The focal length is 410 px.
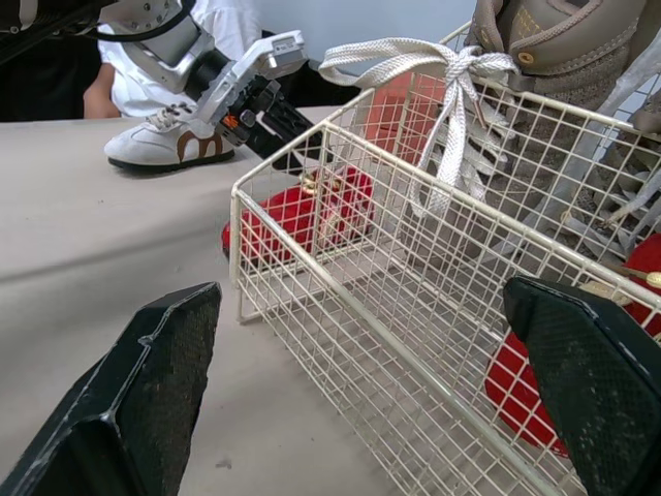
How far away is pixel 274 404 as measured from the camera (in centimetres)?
24.1

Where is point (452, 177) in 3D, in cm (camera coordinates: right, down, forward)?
(6.7, -4.0, 21.8)

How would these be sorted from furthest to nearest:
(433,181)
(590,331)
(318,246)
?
(318,246) → (433,181) → (590,331)

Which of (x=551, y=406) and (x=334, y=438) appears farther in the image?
(x=334, y=438)

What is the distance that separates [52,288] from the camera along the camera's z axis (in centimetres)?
29.3

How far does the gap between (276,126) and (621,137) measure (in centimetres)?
23.4

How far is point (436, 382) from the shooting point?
154 mm

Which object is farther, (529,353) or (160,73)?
(160,73)

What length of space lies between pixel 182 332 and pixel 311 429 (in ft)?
0.58

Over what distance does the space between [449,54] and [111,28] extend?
0.24 metres

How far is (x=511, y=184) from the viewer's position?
0.24 m

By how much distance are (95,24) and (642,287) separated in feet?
1.12

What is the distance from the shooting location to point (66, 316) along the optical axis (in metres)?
0.27

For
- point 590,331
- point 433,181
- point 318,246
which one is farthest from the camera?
point 318,246

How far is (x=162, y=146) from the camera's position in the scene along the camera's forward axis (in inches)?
17.90

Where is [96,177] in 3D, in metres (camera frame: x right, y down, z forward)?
(-0.255, -0.082, 0.438)

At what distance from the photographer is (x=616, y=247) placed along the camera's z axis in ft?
0.66

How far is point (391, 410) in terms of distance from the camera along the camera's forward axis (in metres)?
0.24

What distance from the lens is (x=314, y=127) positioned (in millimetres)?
245

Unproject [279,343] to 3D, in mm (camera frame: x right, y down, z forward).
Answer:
(-35, 64, 281)

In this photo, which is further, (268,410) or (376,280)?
(376,280)

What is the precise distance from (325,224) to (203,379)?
0.706ft

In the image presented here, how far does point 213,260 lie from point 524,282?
0.951ft
